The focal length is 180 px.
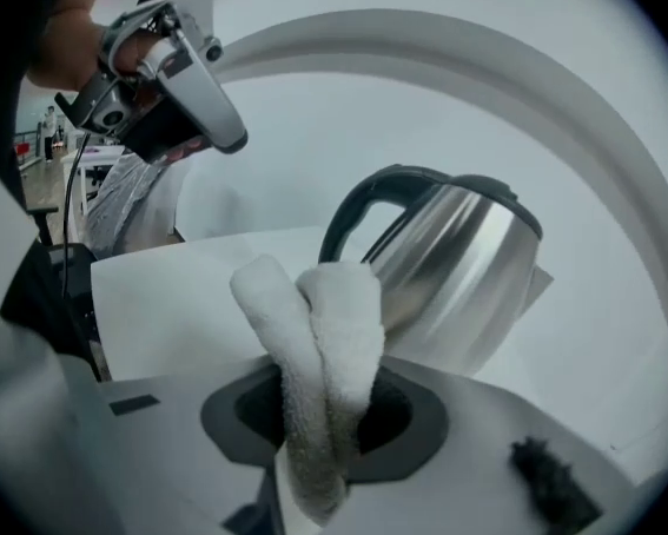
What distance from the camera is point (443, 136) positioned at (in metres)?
0.371

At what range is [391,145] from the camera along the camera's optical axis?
1.456 ft

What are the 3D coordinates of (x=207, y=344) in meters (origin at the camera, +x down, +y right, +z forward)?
(0.084, -0.134, 0.159)

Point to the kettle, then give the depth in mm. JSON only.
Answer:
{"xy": [457, 253], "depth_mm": 108}

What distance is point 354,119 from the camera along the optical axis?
0.465 meters

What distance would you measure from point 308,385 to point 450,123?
615mm

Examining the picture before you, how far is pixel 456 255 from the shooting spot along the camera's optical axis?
0.108 meters

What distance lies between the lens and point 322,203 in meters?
0.602

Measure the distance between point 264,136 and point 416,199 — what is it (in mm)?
816

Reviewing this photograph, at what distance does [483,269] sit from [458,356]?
6.4 centimetres

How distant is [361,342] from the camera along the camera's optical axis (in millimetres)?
72

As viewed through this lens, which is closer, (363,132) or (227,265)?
(227,265)

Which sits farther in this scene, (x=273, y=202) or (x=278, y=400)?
(x=273, y=202)

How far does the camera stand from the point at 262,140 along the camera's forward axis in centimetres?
65.2

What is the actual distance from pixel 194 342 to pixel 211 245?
0.186 m

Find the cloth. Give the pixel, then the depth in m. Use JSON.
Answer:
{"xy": [322, 325], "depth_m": 0.073}

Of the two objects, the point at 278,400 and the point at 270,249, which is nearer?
the point at 278,400

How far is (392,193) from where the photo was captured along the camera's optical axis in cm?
14.9

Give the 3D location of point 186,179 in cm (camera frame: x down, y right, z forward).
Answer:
(-69.2, -116.9, 107.2)
